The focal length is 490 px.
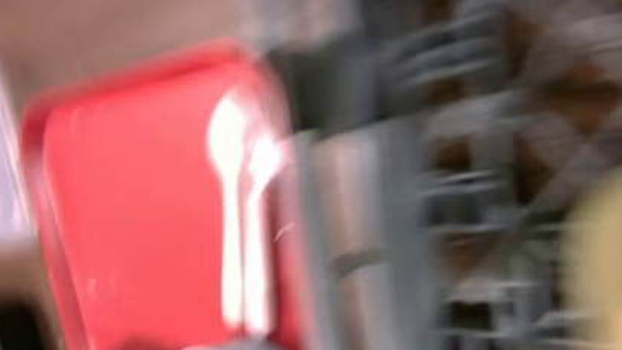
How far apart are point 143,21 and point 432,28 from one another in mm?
214

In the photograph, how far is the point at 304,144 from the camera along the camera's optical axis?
0.168 m

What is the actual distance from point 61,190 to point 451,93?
14.32 inches

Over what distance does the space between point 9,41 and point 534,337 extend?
480 mm

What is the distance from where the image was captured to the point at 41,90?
0.434 m

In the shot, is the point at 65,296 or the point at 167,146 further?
the point at 65,296

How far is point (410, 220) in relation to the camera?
0.722 feet

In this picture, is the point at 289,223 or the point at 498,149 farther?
the point at 289,223

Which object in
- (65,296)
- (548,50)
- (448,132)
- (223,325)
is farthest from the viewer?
(65,296)

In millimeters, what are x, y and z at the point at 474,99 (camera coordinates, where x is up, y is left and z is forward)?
(34, -73, 222)

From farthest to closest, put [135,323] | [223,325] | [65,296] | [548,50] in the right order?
[65,296] > [135,323] > [223,325] > [548,50]

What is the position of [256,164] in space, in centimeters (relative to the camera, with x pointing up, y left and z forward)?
(0.6, 3.4, 30.9)

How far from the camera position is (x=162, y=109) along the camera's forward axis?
34.8cm

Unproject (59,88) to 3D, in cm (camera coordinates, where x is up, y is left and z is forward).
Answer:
(7.2, 21.1, 41.8)

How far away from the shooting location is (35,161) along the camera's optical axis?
453 millimetres

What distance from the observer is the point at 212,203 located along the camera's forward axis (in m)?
0.337

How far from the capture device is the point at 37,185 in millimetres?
461

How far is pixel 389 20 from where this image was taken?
0.720ft

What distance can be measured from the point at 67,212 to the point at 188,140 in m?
0.181

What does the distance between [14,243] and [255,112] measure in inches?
14.44

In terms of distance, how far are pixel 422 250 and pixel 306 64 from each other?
0.107m

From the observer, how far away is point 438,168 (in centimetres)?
23.5

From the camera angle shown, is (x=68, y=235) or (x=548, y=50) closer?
(x=548, y=50)
